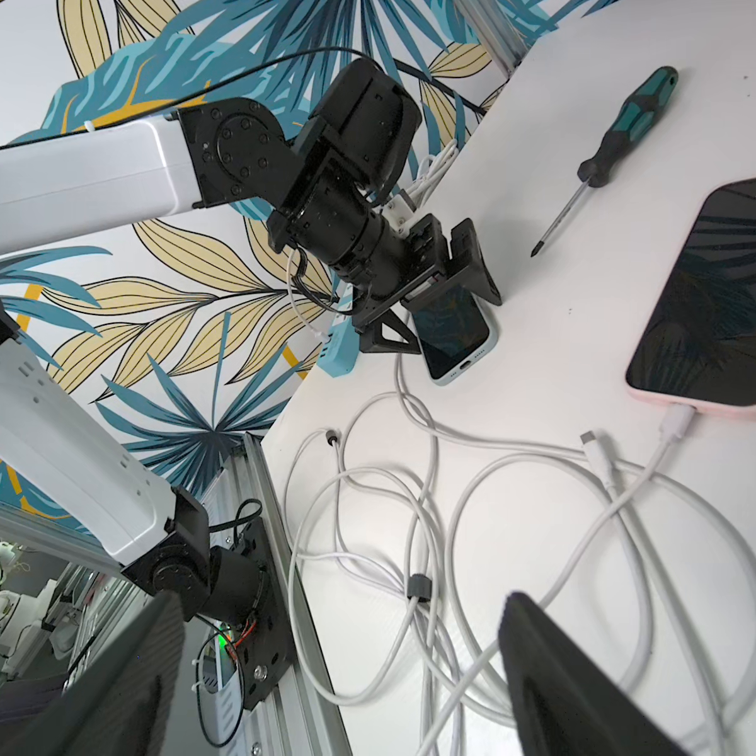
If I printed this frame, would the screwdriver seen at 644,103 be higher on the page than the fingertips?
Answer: Yes.
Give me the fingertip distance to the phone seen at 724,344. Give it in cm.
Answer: 26.5 cm from the fingertips.
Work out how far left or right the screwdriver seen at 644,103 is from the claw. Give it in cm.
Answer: Should be 25.0 cm to the right.
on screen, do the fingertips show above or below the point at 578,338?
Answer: In the photo, the fingertips are below the point at 578,338.
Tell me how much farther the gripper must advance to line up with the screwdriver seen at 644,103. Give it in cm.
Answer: Something like 34.5 cm.
